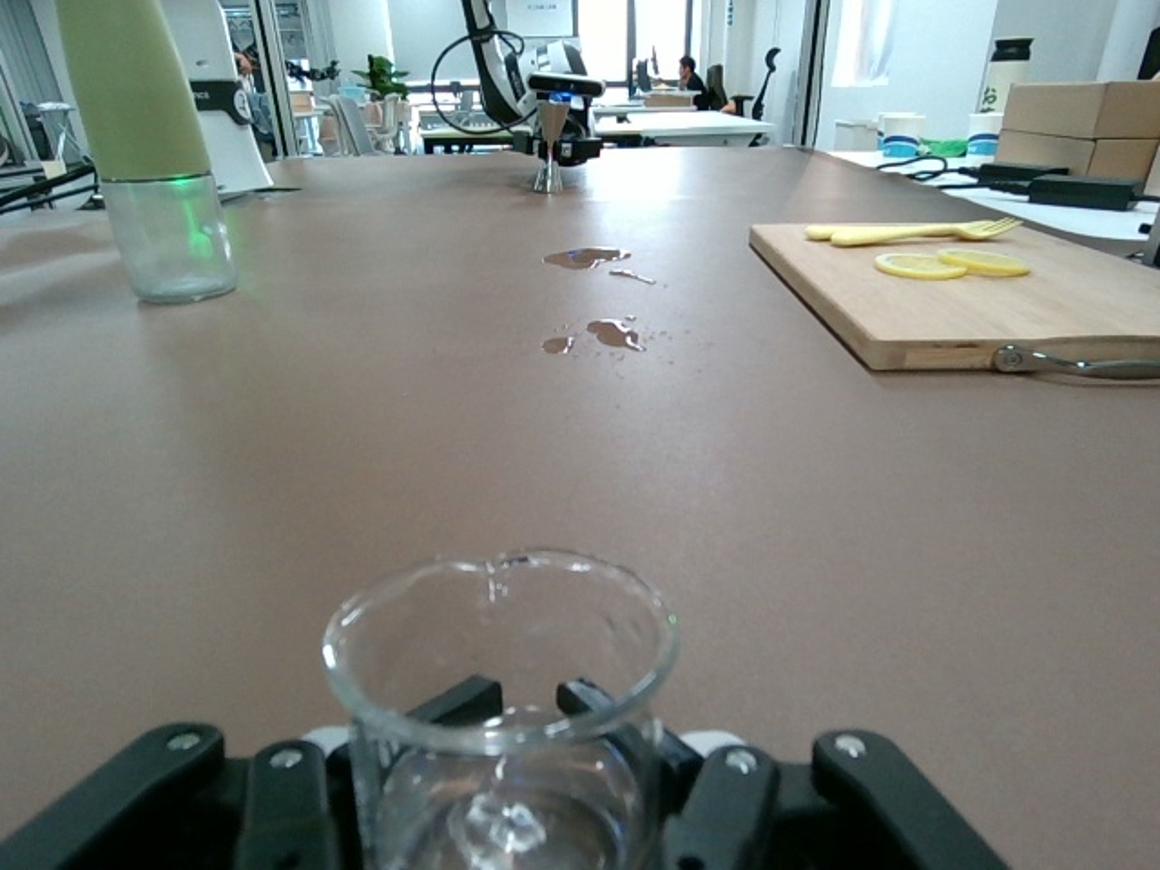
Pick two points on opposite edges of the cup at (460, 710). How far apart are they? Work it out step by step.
Actual size ≈ 5.2 cm
Opposite edges: (348, 710), (649, 710)
Size in the image = 649 - 348 = 301 px
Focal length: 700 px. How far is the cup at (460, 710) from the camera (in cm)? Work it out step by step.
Depth = focal length · actual size / size in the image = 700 · 5.2 / 301 = 12.1 cm
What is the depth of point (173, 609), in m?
0.200
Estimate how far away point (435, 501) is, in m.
0.252
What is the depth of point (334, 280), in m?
0.550
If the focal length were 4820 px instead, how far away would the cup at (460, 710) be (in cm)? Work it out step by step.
Depth = focal length · actual size / size in the image = 4820 · 5.2 / 301 = 83.3 cm
